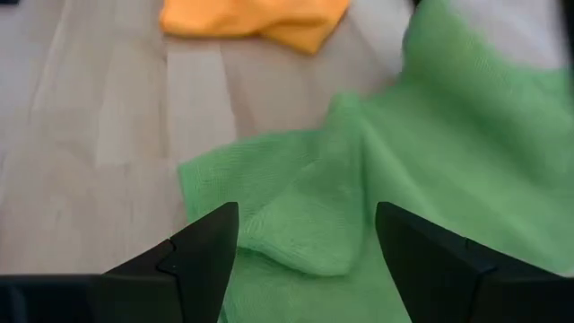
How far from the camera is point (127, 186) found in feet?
0.577

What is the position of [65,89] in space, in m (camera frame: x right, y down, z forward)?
(-0.165, -0.055, 0.216)

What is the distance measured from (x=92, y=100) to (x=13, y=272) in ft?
0.399

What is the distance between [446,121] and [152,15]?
0.915ft

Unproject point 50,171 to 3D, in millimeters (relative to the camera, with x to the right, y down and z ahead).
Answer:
(-145, 6, 177)

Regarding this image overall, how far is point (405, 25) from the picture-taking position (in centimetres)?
30.3

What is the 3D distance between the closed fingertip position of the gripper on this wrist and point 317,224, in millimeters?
63

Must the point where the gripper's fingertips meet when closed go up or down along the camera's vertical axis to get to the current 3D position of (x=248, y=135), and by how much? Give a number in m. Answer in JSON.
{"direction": "up", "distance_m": 0.038}

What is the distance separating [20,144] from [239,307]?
0.577ft

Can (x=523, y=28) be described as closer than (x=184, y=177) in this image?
No

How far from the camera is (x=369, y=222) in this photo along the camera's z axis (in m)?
0.174

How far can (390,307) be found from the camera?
0.149 metres

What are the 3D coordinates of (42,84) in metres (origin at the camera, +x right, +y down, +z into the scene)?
(-0.183, -0.059, 0.217)

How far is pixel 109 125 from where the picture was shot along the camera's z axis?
0.200 m

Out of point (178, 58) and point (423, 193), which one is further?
point (178, 58)

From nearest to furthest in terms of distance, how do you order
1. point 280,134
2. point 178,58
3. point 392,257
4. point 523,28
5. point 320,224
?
point 392,257
point 320,224
point 280,134
point 178,58
point 523,28

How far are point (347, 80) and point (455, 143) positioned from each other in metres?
0.097

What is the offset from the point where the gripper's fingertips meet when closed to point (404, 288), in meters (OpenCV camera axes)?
(0.026, 0.020, -0.020)

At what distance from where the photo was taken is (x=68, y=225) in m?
0.159

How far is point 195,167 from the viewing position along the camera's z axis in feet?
0.613

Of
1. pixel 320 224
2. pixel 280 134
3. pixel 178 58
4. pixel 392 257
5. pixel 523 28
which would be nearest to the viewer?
pixel 392 257

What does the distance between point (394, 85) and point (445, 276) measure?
205mm

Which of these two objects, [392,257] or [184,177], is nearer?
[392,257]

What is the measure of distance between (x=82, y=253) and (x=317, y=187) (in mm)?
134

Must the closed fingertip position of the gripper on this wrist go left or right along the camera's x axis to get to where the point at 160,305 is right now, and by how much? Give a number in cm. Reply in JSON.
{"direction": "left", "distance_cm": 3.3}

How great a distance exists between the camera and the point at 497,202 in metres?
0.187

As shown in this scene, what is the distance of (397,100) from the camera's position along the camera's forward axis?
0.759 ft
